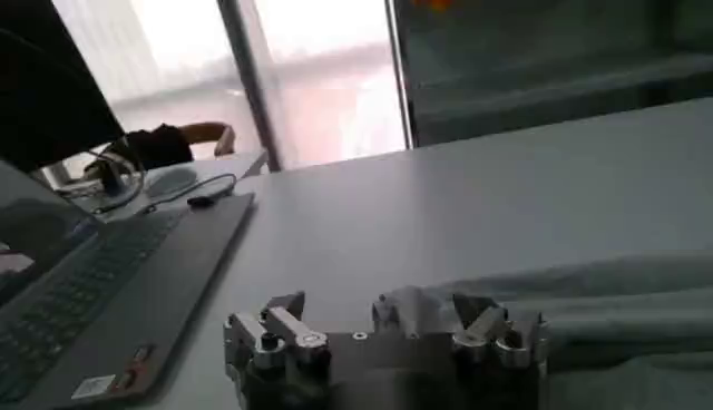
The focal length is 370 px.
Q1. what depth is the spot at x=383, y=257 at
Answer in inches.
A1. 14.3 in

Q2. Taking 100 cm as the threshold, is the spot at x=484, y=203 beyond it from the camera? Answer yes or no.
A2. no

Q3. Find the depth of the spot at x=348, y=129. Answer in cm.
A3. 177.4 cm

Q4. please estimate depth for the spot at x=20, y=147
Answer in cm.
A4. 71.8 cm

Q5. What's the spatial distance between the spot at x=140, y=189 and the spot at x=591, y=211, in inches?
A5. 31.3 in

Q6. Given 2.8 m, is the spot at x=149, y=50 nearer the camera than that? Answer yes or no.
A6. yes

